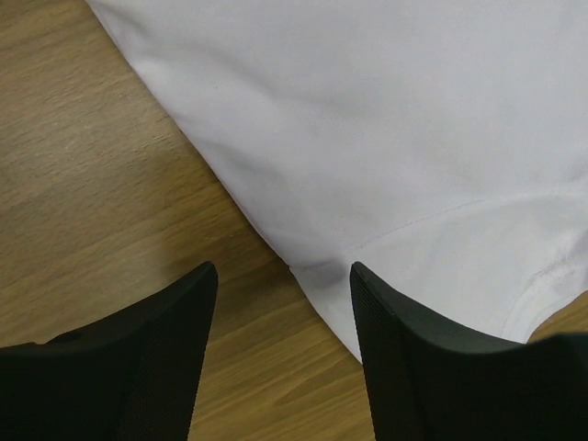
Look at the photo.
Looking at point <173, 176> and point <450, 318>, the camera sits closer to point <173, 176>.
Looking at point <324, 288> and point <152, 179>, the camera sits closer to point <152, 179>.
Looking at point <251, 191> and point <327, 349>, the camera sits closer to point <251, 191>.
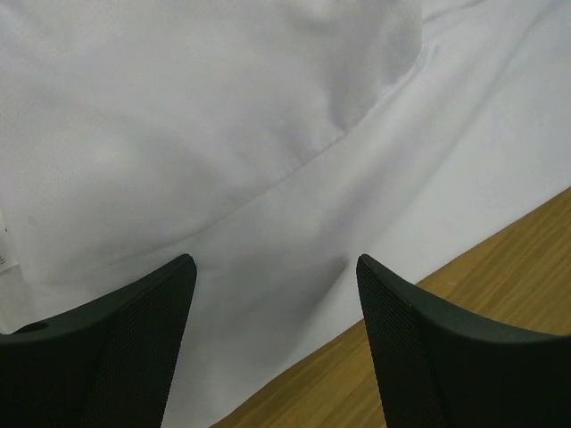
Looking at point <199, 333> and point <473, 181>, the camera sits closer to point <199, 333>.
Looking at point <383, 16> and point <96, 185>, the camera sits closer to point <96, 185>.
